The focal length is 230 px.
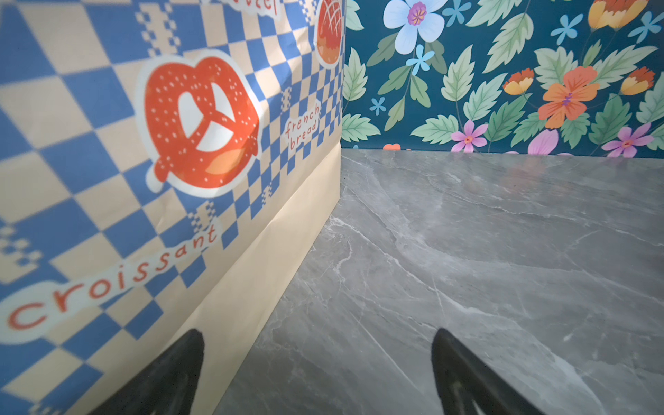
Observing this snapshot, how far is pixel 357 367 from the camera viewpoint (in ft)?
0.57

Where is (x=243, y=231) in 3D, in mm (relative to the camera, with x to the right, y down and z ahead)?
(-45, 12, 136)

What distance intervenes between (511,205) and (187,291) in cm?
36.8

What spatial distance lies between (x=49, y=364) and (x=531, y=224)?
0.39 m

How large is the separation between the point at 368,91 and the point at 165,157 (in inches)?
15.25

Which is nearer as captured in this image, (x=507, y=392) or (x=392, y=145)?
(x=507, y=392)

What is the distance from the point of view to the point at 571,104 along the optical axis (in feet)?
1.18

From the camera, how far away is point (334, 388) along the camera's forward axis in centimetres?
16.3

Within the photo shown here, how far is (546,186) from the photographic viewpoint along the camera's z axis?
325 millimetres

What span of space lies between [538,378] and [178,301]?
9.31 inches

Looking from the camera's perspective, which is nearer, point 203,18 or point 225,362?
point 203,18

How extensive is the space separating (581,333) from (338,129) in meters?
0.26

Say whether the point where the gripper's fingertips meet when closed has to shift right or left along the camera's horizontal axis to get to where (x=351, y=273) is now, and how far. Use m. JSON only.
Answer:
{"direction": "right", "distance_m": 0.033}

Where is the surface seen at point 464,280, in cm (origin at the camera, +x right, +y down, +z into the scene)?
(14.0, 6.4, 22.1)

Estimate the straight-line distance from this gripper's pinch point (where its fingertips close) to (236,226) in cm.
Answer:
7.1

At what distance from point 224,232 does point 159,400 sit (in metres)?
0.07

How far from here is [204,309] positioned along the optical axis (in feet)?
0.40

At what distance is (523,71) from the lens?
13.61 inches

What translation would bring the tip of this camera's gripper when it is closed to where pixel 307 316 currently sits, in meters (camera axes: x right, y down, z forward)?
(-0.009, 0.036, 0.108)

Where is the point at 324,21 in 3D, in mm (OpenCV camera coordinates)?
(4, -118, 155)

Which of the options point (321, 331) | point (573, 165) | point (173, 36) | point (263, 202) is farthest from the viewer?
point (573, 165)

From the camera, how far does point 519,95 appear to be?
363 millimetres

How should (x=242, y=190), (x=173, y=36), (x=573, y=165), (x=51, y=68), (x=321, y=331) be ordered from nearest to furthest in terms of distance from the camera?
(x=51, y=68)
(x=173, y=36)
(x=242, y=190)
(x=321, y=331)
(x=573, y=165)

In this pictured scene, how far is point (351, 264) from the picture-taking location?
0.24 meters

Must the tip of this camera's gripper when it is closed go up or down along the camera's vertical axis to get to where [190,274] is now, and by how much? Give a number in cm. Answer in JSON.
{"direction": "up", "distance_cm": 2.3}

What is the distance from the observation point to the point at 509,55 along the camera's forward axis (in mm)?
339

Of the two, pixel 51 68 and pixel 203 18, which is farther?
pixel 203 18
